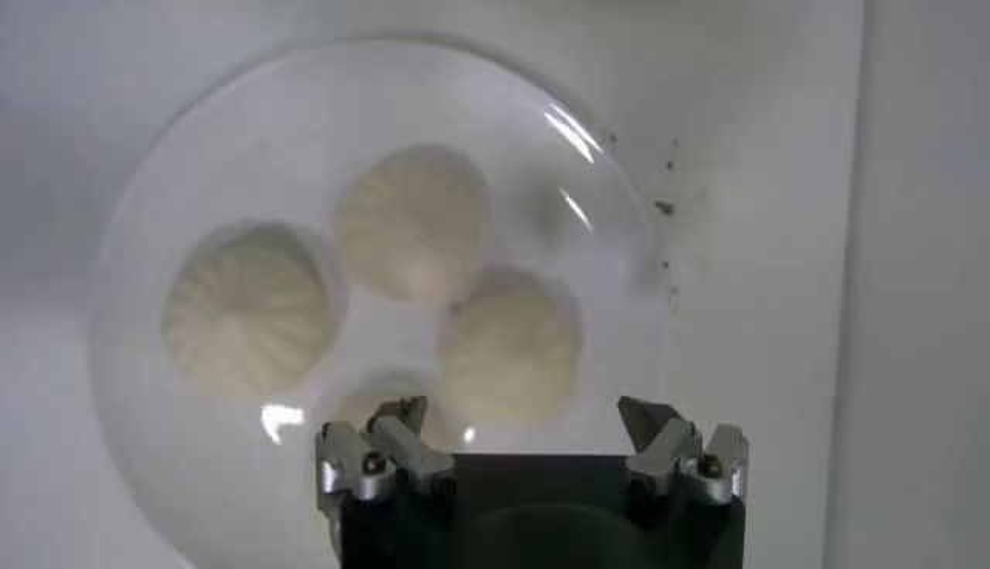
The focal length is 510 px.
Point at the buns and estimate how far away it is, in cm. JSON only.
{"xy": [409, 220], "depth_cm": 30.1}
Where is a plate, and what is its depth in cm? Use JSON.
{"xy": [170, 447], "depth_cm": 26.9}
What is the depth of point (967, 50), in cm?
40.2
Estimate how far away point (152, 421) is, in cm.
26.6
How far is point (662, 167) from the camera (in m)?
0.34
